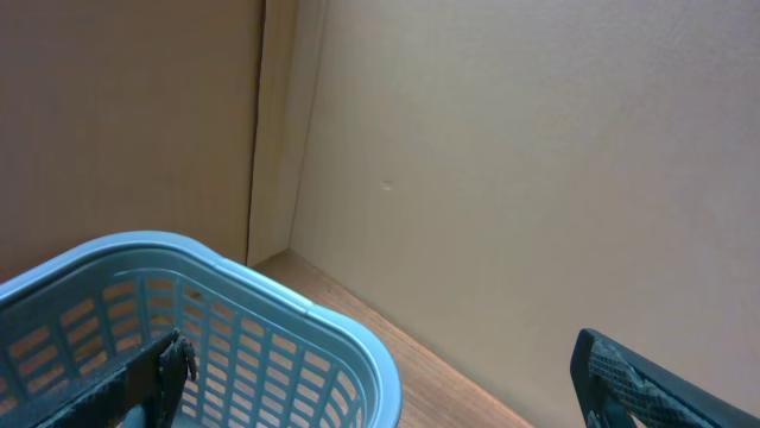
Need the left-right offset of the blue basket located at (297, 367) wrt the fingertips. 7.7 centimetres left
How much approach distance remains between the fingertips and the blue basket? ~18.7 centimetres
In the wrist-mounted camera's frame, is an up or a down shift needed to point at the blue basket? Down
